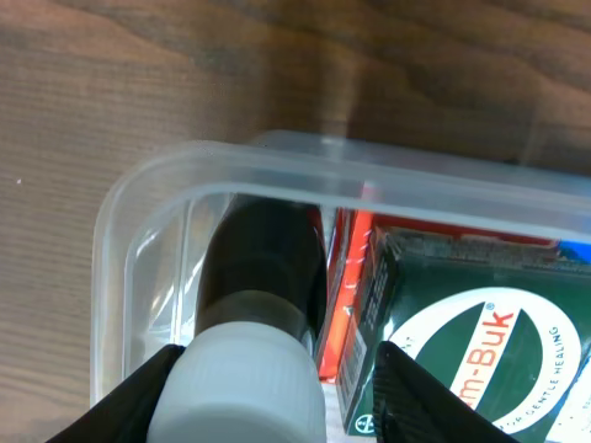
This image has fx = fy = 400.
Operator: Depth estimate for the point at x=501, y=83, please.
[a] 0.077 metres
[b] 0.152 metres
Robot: [b]
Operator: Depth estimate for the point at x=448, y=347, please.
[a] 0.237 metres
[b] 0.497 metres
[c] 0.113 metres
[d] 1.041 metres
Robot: [c]
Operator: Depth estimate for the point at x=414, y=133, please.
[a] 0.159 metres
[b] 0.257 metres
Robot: [a]
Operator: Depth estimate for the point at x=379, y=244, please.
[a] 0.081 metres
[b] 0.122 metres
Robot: [b]
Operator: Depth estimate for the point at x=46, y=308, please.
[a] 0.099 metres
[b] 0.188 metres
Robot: [b]
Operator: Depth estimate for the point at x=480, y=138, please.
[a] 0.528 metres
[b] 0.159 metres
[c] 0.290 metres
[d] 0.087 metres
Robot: [b]
